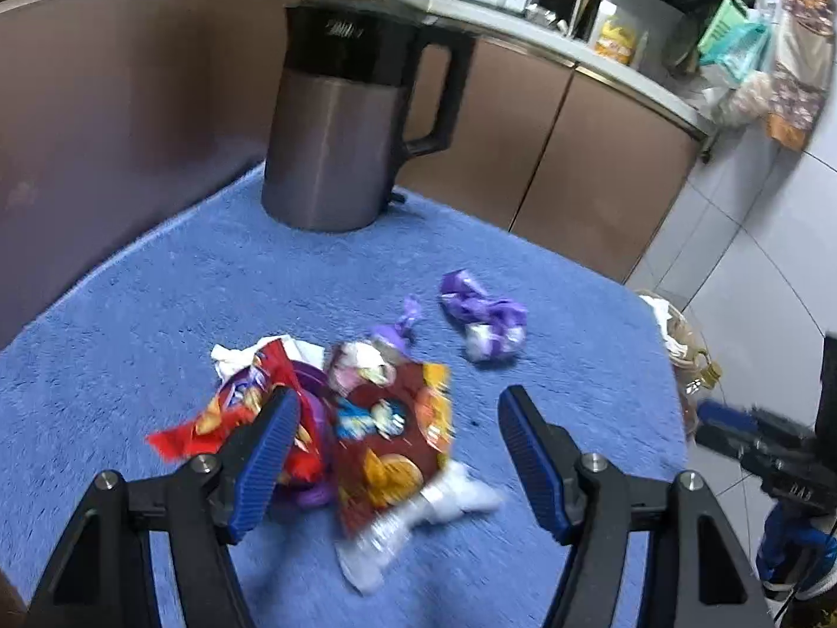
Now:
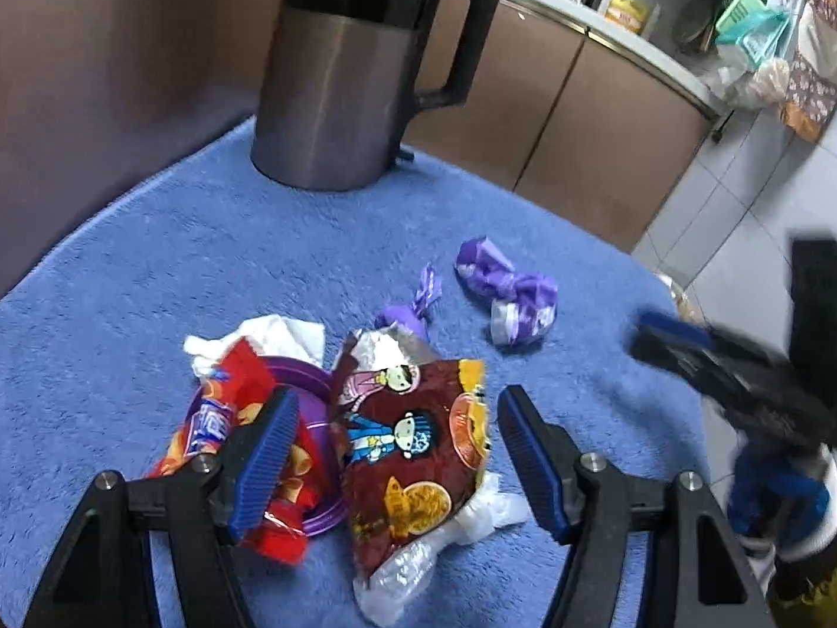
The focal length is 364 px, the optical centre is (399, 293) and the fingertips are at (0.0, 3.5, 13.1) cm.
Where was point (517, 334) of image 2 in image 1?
[491, 351]
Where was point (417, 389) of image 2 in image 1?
[393, 384]
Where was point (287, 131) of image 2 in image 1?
[292, 180]
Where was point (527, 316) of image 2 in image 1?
[499, 335]
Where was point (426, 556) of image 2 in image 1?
[401, 528]
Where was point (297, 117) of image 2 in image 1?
[300, 168]
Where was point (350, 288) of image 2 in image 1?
[347, 314]
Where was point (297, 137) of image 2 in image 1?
[300, 185]
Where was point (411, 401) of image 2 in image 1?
[388, 393]
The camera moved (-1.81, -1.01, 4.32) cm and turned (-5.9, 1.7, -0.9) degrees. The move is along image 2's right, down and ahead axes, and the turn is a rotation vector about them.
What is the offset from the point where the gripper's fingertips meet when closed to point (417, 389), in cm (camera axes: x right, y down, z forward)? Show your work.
In image 1: (393, 384)
Lens distortion: small
Corrected for the turn = (393, 384) rotated by (5.9, -1.7, 0.9) degrees = (381, 345)
Parallax in y = 345 - 389 = -44 px
Pixels from centre = 345 - 293 = 52 px
Depth = (focal length * move down - pixels from centre * move ahead) / parallax = (364 * (-1.01) - 52 * 4.32) / (-44) = (-367.64 - 224.64) / (-44) = -592.28 / (-44) = 13.5 cm
Right of the camera = (x - centre x) * depth / focal length = (417 - 399) * 13.5 / 364 = 0.7 cm
Down from the camera = (y - centre y) * depth / focal length = (389 - 293) * 13.5 / 364 = 3.6 cm
From the fingertips = (right, down, depth) - fingertips = (0.7, 3.6, 13.5) - (0.0, 3.5, 13.1) = (0.7, 0.1, 0.4) cm
Between the fingers? yes
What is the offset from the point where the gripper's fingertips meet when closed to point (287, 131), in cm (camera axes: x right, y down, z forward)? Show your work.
In image 1: (292, 180)
Lens distortion: too large to triangulate
Depth by eye ≈ 29.1 cm
Right of the camera ≈ -10.0 cm
Down from the camera ≈ -14.5 cm
From the fingertips = (right, down, depth) - fingertips = (-10.0, -14.5, 29.1) - (0.0, 3.5, 13.1) = (-10.0, -18.0, 16.0) cm
Between the fingers? no
